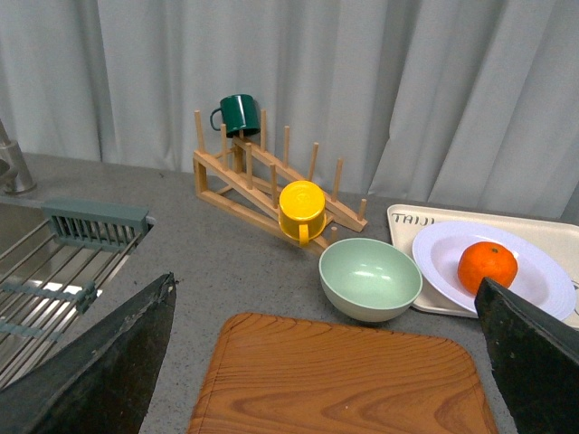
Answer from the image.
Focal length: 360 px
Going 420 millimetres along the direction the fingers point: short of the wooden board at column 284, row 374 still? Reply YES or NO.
NO.
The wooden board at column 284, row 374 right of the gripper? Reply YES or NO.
NO.
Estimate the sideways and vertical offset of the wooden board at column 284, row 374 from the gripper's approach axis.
Left by 15 millimetres / down by 277 millimetres.
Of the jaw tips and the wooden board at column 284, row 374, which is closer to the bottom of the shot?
The wooden board at column 284, row 374.
